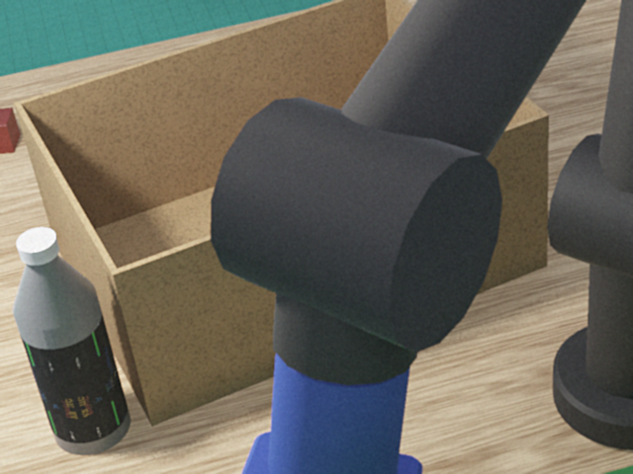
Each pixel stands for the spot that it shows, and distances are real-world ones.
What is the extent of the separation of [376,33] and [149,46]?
1.278 ft

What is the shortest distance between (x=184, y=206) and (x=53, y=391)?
35.1cm

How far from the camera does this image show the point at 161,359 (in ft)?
3.52

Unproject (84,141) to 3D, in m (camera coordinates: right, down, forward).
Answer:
(-0.229, -0.094, 1.277)

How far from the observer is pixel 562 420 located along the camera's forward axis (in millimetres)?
1067

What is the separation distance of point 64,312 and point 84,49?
8.304 ft

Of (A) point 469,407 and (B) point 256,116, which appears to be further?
(A) point 469,407

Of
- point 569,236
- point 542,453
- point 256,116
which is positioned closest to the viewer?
point 256,116

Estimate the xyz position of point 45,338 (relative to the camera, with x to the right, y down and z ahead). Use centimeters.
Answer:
(-21.1, 7.9, 100.8)

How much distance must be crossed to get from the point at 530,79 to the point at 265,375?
1.809 feet

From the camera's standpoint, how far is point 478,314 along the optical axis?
46.42 inches

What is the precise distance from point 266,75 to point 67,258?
275mm

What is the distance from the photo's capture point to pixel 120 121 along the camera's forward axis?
4.207 feet

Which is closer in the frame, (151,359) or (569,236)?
(569,236)

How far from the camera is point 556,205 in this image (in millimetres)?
948

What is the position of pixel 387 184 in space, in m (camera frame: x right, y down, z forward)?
(0.031, -0.023, 0.566)

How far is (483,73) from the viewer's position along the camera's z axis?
61.9 centimetres

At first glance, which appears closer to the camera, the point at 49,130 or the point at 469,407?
the point at 469,407

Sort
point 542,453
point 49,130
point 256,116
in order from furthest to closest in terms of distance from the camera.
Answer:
point 49,130 → point 542,453 → point 256,116

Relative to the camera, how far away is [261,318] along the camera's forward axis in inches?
43.24

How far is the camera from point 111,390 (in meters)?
1.07

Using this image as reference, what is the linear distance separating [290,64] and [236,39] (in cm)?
7.1

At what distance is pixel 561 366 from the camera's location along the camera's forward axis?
1.07 metres
